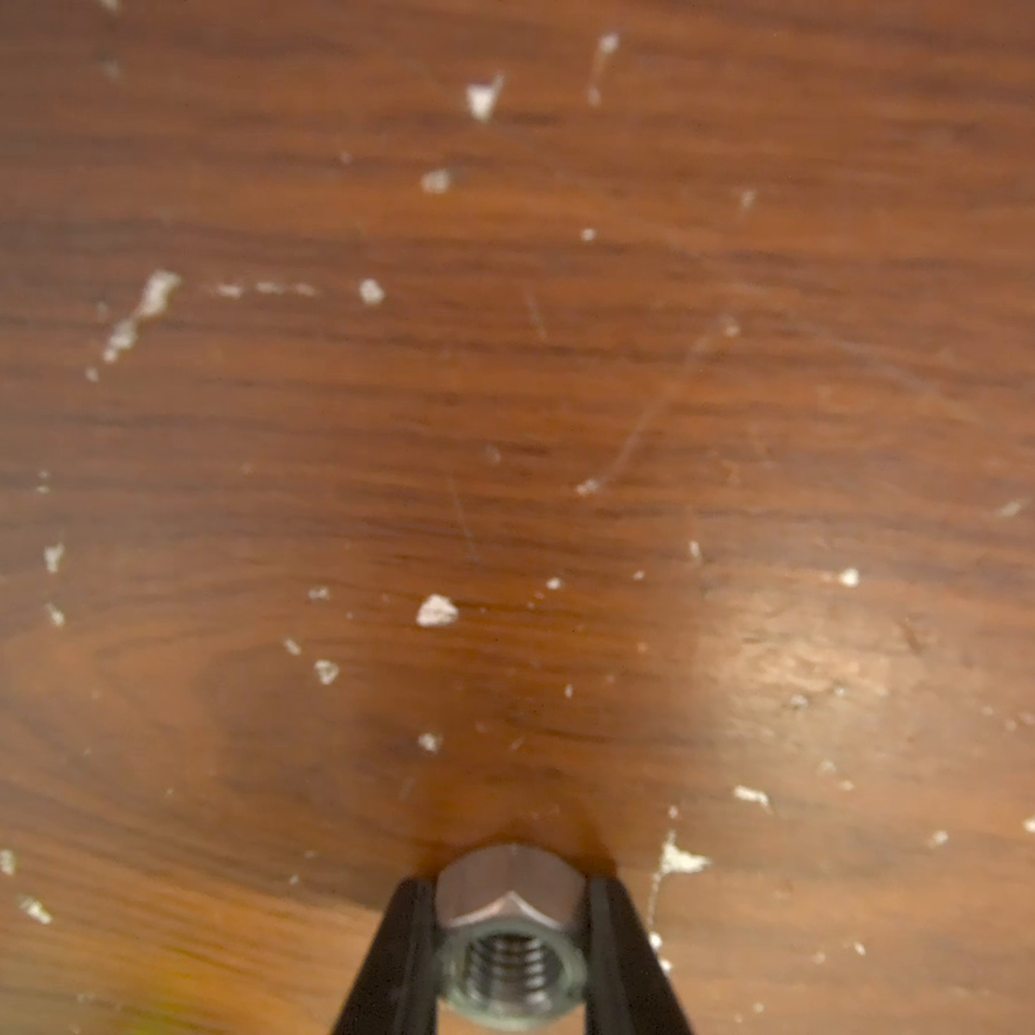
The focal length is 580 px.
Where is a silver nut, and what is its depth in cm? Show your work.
Pixel: (508, 893)
Edge pixels: (442, 937), (586, 937)
Apparent size = 586 - 442 = 144 px
Real size: about 2.0 cm
Depth = focal length * real size / apparent size = 580 * 2.0 / 144 = 8.1 cm
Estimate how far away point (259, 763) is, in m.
0.085
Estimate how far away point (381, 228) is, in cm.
6.1
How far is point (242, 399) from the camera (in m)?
0.068
